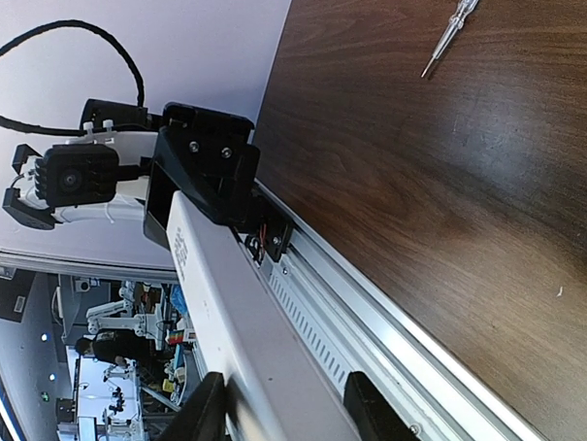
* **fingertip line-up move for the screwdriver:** 150 mm right, 146 mm up.
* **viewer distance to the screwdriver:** 231 mm.
